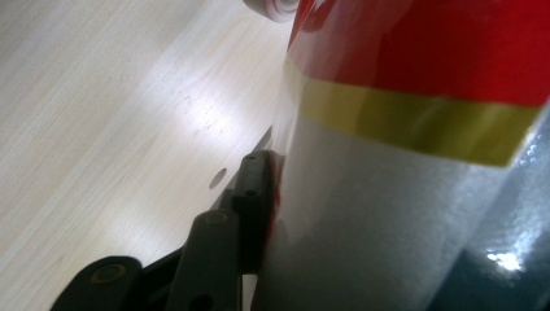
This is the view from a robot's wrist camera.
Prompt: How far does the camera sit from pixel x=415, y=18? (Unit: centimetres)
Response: 4.9 centimetres.

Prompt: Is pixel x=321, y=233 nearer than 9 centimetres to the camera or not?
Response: Yes.

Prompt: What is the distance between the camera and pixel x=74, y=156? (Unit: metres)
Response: 0.211 metres.

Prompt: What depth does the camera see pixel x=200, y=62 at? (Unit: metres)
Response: 0.258 metres.

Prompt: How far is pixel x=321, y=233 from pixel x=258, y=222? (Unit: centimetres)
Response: 2.8 centimetres.

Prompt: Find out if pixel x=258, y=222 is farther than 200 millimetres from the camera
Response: No.

